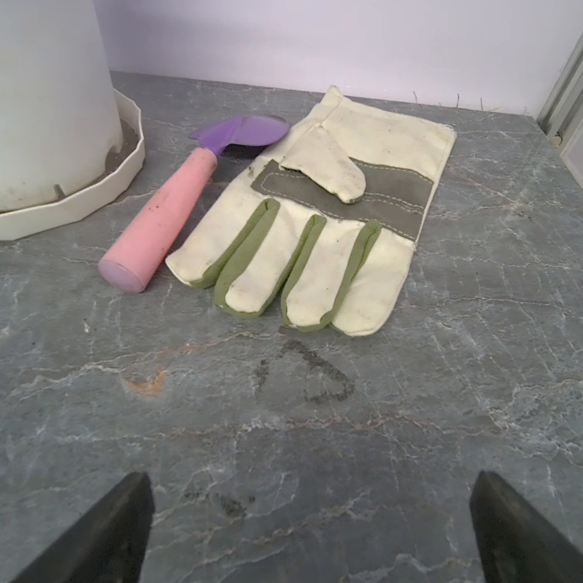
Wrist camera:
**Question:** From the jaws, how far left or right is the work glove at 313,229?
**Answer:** 0.2 cm to the right

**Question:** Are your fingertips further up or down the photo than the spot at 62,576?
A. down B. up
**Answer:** B. up

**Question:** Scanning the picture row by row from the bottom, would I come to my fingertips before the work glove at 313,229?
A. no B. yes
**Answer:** B. yes

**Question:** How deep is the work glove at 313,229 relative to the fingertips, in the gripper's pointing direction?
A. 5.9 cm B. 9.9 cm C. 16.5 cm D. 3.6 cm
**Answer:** C. 16.5 cm

